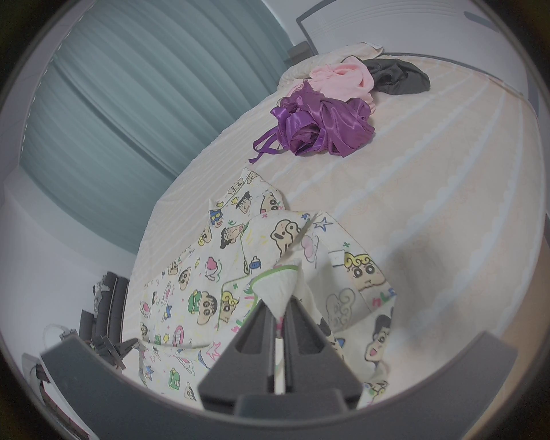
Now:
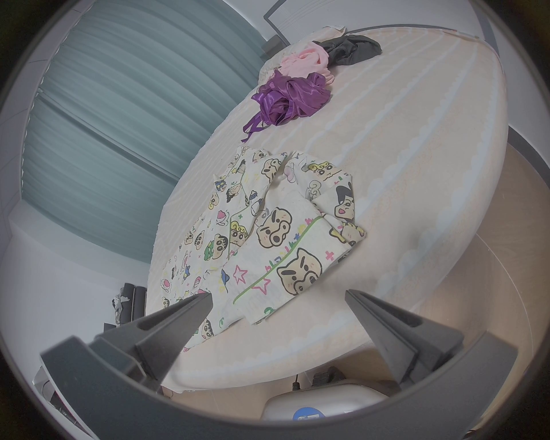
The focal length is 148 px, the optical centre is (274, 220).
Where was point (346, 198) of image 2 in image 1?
[382, 329]
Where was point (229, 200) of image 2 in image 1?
[223, 246]
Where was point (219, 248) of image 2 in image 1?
[206, 312]
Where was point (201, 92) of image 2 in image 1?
[215, 88]
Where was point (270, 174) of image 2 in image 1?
[282, 245]
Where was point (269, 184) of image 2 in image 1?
[279, 257]
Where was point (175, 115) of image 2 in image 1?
[184, 107]
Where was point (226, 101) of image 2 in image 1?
[240, 102]
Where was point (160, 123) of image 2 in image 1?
[167, 113]
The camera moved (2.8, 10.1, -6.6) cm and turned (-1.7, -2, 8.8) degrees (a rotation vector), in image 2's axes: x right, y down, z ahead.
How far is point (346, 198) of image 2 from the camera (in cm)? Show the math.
In image 1: (382, 329)
Lens distortion: too large to triangulate
Depth ≈ 15.8 cm
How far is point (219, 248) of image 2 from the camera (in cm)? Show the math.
In image 1: (206, 312)
Lens distortion: too large to triangulate
Depth ≈ 27.6 cm
